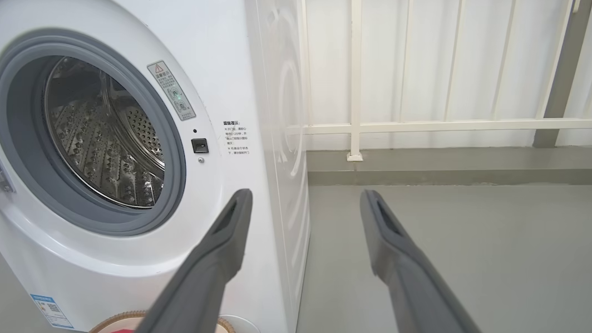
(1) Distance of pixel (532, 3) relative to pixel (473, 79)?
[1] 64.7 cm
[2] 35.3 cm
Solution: [2] 35.3 cm
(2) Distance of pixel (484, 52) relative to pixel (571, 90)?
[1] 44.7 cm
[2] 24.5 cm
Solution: [1] 44.7 cm
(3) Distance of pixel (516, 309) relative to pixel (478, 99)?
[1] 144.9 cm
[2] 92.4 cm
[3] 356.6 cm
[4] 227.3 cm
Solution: [2] 92.4 cm
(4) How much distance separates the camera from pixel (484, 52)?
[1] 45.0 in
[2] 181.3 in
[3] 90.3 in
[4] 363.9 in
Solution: [1] 45.0 in
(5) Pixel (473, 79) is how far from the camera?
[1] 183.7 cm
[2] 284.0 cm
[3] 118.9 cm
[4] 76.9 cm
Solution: [3] 118.9 cm
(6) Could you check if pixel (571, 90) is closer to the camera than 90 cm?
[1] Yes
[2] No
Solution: [2] No
